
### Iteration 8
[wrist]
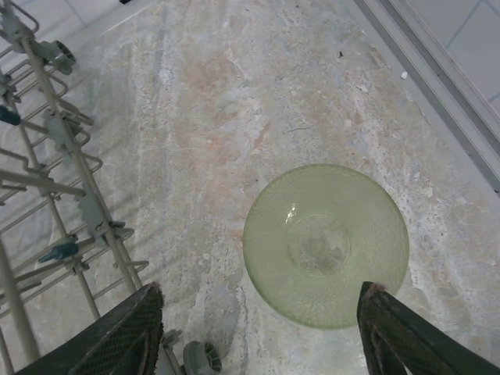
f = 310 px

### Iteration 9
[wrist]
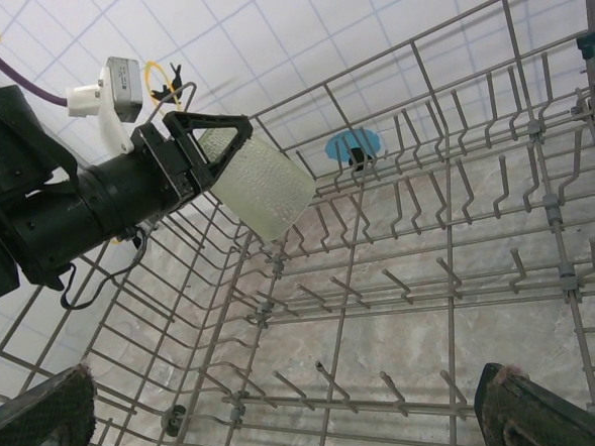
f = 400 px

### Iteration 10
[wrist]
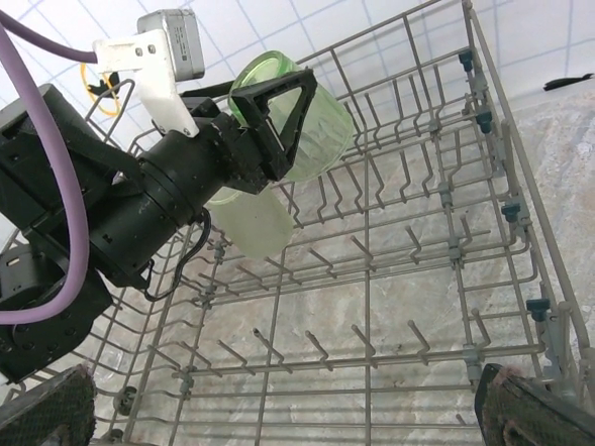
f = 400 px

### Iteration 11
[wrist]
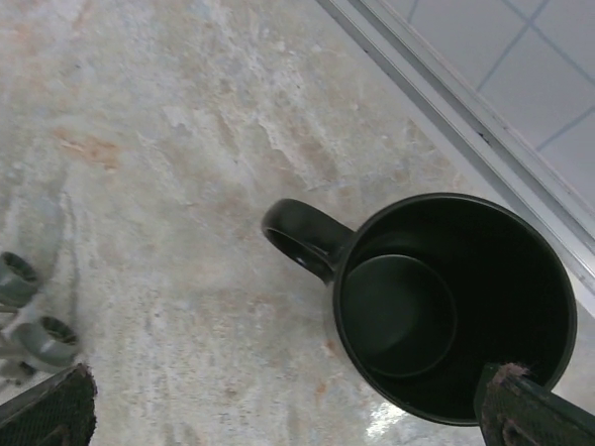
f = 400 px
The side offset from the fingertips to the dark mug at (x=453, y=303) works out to 96 mm right.
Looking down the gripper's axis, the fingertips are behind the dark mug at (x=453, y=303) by 113 mm.
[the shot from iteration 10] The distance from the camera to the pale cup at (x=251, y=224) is 444 mm.
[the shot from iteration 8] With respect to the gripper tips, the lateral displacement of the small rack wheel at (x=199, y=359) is 43 mm left.
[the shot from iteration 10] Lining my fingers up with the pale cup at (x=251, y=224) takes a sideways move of 33 mm left.
